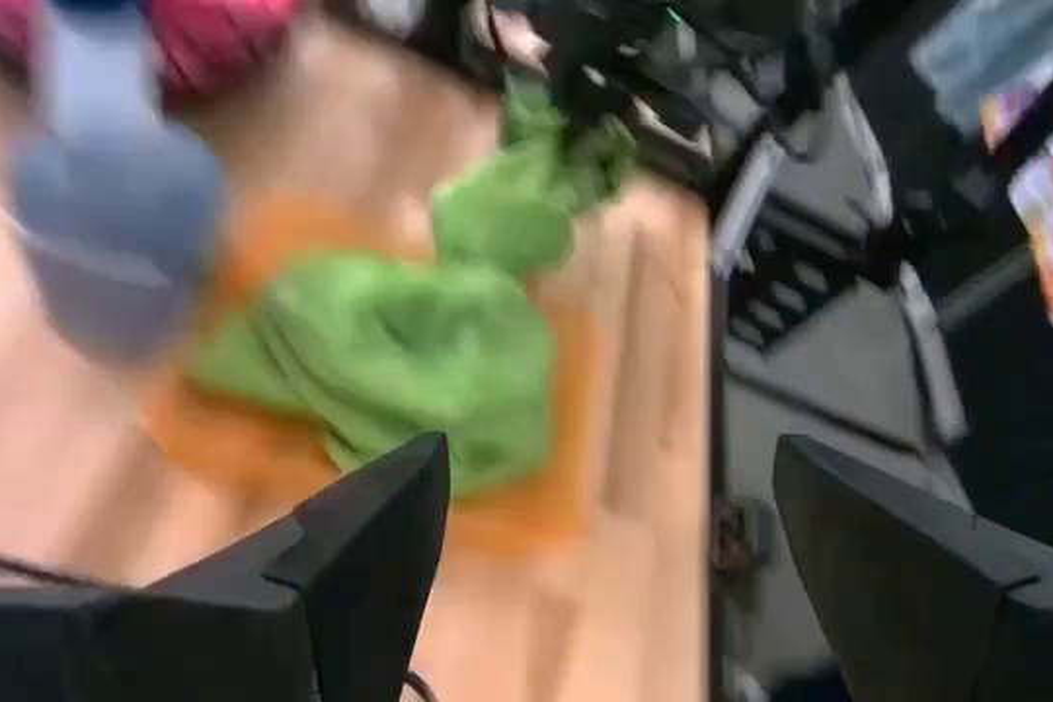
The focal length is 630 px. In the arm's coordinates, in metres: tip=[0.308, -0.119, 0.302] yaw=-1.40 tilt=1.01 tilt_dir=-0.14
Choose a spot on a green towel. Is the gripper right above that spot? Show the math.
Green towel: pixel (394, 350)
Where the gripper would land: (332, 681)
Gap right in the picture ≈ -0.007 m (measured in the arm's xy plane; from this camera angle, the point appears right of the landing spot)
Gap up in the picture ≈ 0.175 m
Picture right, in the arm's axes = (cos(yaw), sin(yaw)) = (cos(-1.40), sin(-1.40)) = (0.170, -0.985)
Picture up, in the arm's axes = (-sin(yaw), cos(yaw)) = (0.985, 0.170)
Move = gap right · picture right + gap up · picture up = -0.007 · (0.170, -0.985) + 0.175 · (0.985, 0.170) = (0.171, 0.037) m
New position = tip + move = (0.308, -0.119) + (0.171, 0.037) = (0.479, -0.082) m
Distance to move = √(0.171² + 0.037²) = 0.175 m
Lined up (within 0.02 m)? 0.175 ≥ 0.02, so no
